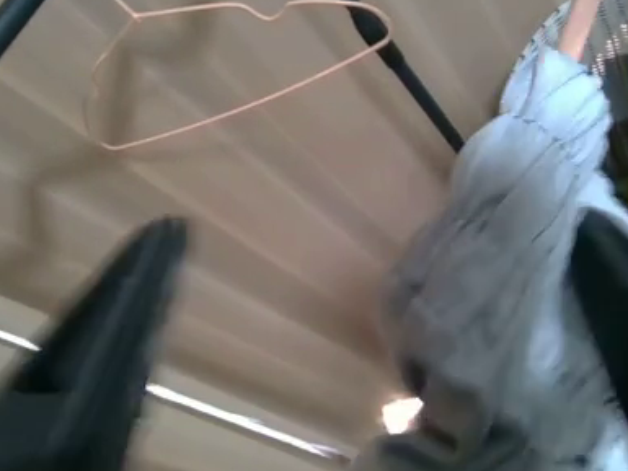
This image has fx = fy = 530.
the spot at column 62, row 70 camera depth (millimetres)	633
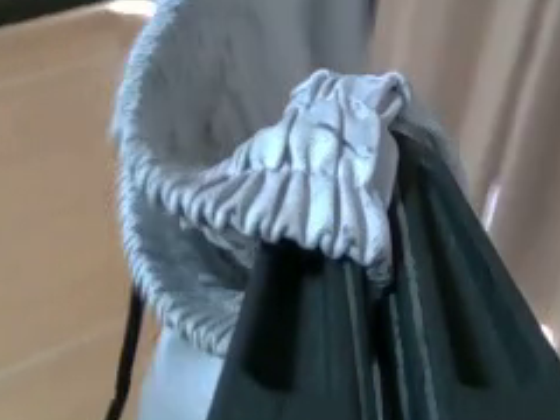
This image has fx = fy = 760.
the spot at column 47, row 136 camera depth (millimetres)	1585
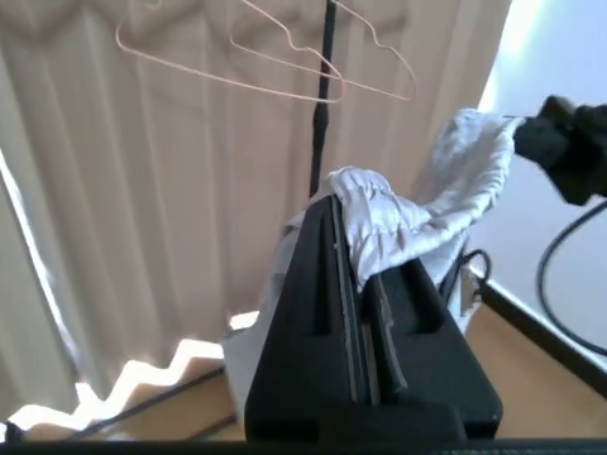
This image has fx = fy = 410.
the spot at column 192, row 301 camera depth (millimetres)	1169
